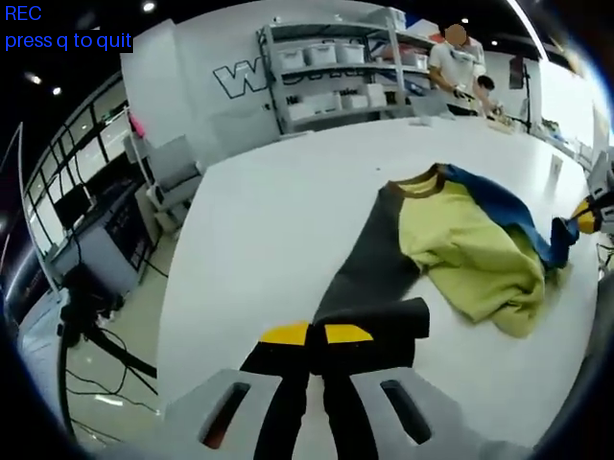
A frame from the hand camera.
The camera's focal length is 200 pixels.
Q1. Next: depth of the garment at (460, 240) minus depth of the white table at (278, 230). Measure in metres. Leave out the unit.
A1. -0.143

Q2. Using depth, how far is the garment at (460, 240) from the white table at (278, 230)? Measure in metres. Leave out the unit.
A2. 0.269

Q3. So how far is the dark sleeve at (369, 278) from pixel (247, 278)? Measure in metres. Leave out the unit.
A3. 0.157

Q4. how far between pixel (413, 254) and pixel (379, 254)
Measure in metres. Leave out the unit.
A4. 0.044

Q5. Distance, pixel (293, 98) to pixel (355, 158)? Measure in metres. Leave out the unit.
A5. 2.222

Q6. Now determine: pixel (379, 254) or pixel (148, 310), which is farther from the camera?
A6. pixel (148, 310)

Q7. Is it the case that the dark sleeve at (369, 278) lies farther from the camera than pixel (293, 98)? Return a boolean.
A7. False

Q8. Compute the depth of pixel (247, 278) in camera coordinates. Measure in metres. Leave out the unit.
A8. 0.259

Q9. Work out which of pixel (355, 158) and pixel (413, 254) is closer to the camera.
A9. pixel (413, 254)

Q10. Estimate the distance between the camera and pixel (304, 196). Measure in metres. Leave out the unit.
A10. 0.406

